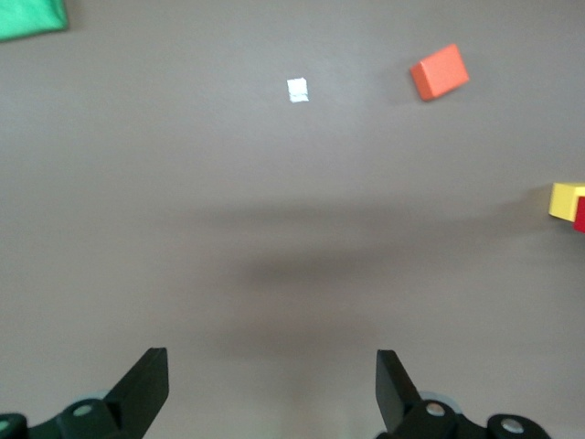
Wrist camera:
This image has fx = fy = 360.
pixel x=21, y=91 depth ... 51.5 centimeters
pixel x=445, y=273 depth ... 57.0 centimeters
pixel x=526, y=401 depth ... 62.8 centimeters
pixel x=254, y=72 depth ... 50.0 centimeters
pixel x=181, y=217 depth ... 55.7 centimeters
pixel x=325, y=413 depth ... 64.7 centimeters
